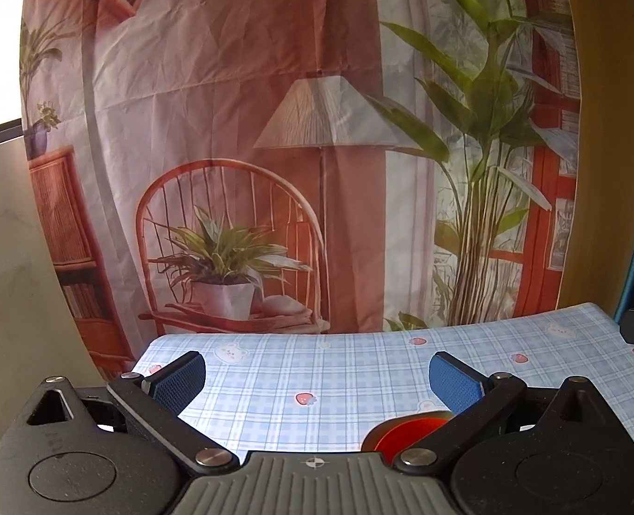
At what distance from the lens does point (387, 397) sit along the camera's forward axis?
0.46 metres

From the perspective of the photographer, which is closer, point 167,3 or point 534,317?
point 167,3

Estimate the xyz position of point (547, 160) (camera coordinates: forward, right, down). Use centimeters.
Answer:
(52.8, 42.8, -18.6)

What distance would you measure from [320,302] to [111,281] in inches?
20.17

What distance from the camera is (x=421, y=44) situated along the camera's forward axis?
48.3cm

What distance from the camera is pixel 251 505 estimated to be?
45 millimetres

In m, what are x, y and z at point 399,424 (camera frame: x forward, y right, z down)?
(0.326, 0.087, 0.174)

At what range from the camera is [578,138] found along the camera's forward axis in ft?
1.63

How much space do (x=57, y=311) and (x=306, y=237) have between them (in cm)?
82.6

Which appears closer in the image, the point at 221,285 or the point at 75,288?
the point at 221,285

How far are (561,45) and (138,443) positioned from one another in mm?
753

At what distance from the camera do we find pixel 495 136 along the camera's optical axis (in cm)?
52.9

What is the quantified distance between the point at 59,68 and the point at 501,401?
910mm

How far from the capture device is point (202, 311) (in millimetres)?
738

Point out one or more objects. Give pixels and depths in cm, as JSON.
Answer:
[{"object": "blue checked tablecloth", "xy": [322, 377], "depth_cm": 51.5}, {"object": "red bowl", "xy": [399, 437], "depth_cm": 32.3}]

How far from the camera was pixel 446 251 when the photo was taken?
630mm

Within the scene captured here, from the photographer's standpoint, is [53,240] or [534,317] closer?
[534,317]

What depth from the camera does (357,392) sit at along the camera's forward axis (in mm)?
478
